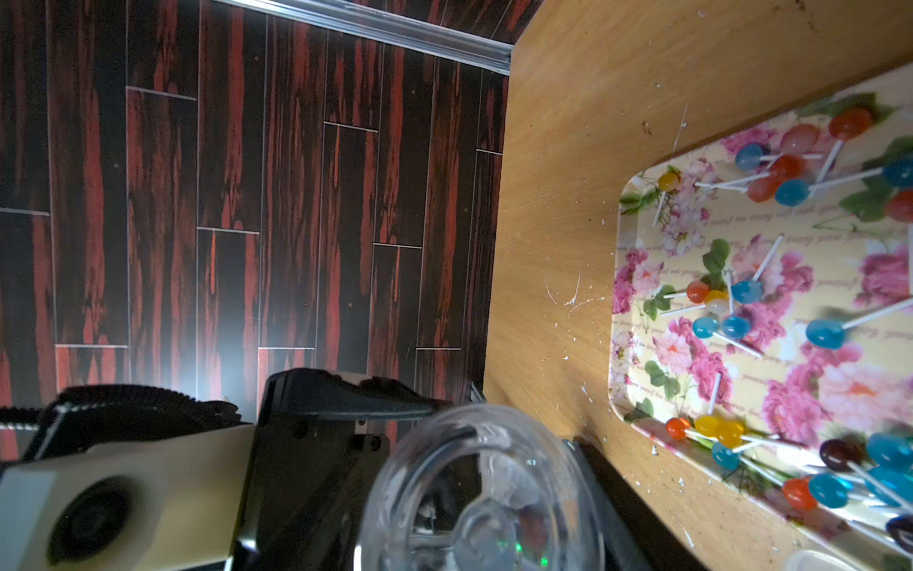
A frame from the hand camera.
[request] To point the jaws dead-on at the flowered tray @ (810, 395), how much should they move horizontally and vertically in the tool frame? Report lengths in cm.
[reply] Right 19.0 centimetres; down 4.2 centimetres
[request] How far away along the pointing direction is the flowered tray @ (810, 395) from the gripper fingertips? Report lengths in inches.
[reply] Around 2.8 inches
